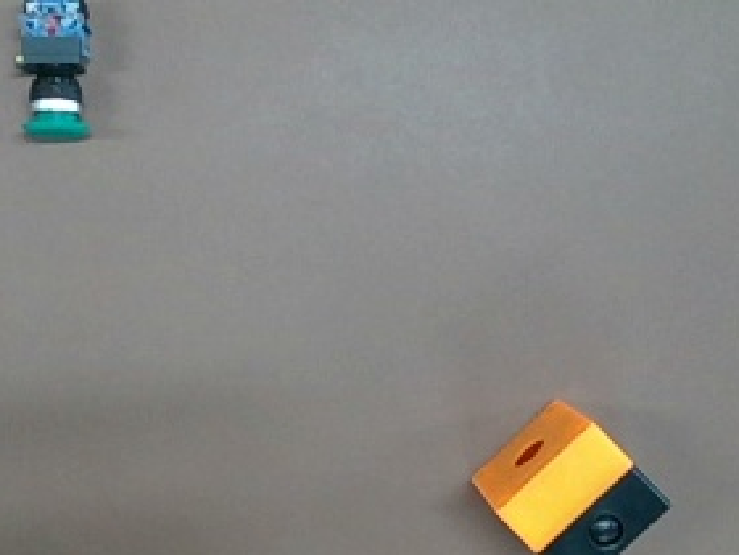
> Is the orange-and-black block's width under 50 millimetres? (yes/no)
No
